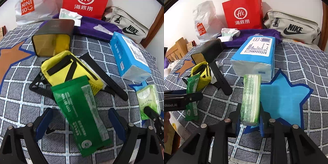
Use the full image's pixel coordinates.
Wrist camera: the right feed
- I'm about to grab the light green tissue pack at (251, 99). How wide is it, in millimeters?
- 23 millimeters
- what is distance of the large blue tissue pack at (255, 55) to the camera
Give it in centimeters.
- 15.2 centimeters
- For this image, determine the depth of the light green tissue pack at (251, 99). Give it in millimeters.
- 98 millimeters
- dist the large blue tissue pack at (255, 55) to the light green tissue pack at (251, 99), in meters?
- 0.097 meters
